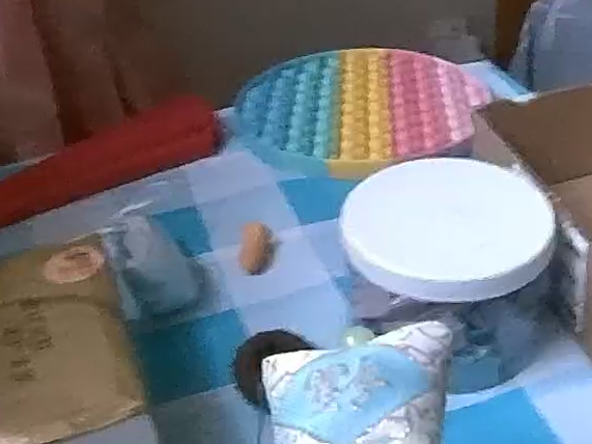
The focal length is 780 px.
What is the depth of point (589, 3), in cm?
110.6
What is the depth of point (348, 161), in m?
0.516
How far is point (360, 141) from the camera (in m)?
0.538
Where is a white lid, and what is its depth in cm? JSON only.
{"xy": [440, 230], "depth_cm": 34.6}
